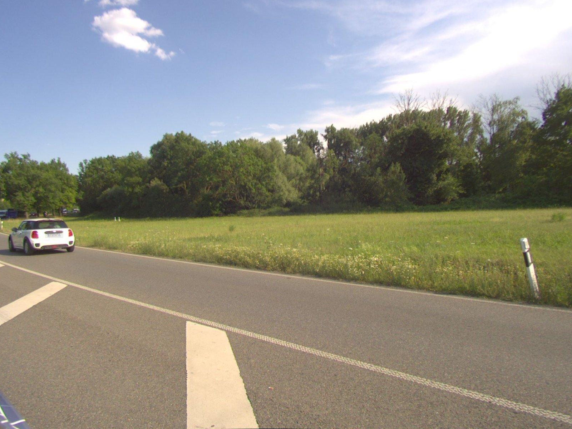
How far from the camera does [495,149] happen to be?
4514cm

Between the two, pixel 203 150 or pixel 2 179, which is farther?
pixel 2 179

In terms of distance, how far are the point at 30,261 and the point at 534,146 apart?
2083 inches

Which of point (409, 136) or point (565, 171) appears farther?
point (409, 136)

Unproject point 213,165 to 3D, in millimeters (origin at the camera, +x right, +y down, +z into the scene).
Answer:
(-12328, -8055, 60243)

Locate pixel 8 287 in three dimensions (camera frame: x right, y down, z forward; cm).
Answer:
(-596, 153, 742)

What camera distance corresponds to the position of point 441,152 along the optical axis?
156ft

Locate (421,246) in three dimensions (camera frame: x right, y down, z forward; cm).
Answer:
(369, 85, 990)

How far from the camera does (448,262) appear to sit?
8.21 meters

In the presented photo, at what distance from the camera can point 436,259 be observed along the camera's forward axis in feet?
27.7

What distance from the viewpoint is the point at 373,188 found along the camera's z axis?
1954 inches

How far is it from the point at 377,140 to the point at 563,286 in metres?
58.6

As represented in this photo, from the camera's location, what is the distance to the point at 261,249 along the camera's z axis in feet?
34.7

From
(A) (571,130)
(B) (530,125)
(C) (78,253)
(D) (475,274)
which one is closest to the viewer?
(D) (475,274)

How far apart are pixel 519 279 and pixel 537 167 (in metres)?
43.7

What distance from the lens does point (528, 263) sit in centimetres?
683

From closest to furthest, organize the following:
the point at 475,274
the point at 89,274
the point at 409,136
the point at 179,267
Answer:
the point at 475,274
the point at 89,274
the point at 179,267
the point at 409,136

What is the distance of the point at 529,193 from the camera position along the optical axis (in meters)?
39.0

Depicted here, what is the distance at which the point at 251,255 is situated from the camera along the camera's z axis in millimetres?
10590

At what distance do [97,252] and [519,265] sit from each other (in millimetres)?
14806

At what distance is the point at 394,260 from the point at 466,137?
63.7 m

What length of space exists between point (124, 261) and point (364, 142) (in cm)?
5711

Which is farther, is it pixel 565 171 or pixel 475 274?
pixel 565 171
